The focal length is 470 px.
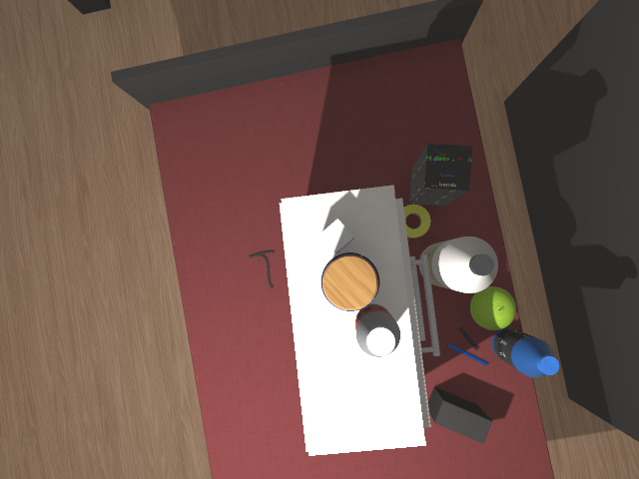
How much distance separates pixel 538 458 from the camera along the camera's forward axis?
93.0 centimetres

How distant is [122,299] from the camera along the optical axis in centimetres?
162.0

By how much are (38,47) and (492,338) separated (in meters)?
1.771

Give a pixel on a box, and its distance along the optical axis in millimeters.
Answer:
[440,175], 767 millimeters

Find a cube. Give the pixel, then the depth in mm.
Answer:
(336, 236), 641 mm

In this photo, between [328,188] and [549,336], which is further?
[549,336]

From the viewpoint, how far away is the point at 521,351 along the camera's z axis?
801mm

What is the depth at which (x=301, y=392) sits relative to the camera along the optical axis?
0.667m

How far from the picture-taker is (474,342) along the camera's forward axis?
3.105 ft

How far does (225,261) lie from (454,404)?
0.526m

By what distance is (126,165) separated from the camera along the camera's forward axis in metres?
1.643

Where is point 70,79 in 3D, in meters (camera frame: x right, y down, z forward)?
(-0.879, -0.565, 1.673)

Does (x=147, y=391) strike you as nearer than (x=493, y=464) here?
No

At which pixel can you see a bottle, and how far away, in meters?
[461,264], 0.688 meters

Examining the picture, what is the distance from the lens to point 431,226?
96.7 centimetres

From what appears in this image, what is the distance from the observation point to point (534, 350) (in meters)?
0.784

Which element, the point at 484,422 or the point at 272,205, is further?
the point at 272,205

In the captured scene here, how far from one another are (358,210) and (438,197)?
0.242 m

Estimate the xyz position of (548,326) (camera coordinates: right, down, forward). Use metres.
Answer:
(0.734, 0.280, 1.520)

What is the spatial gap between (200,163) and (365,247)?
495 millimetres
